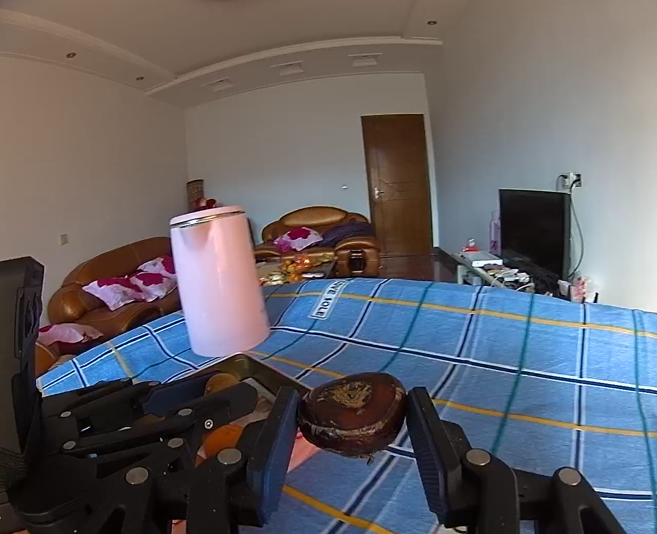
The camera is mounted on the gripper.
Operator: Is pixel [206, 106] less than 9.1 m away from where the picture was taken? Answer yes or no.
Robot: Yes.
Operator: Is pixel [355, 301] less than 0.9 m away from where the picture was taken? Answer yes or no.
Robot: Yes.
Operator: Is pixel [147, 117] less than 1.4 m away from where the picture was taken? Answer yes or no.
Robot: No.
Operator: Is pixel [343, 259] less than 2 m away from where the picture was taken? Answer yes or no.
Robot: No.
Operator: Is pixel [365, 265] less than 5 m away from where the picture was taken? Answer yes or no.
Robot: Yes.
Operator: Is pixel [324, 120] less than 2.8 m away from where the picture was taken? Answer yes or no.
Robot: No.
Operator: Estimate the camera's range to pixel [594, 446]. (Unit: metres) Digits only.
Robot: 0.17
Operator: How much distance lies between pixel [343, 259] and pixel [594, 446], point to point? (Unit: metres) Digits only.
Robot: 3.19
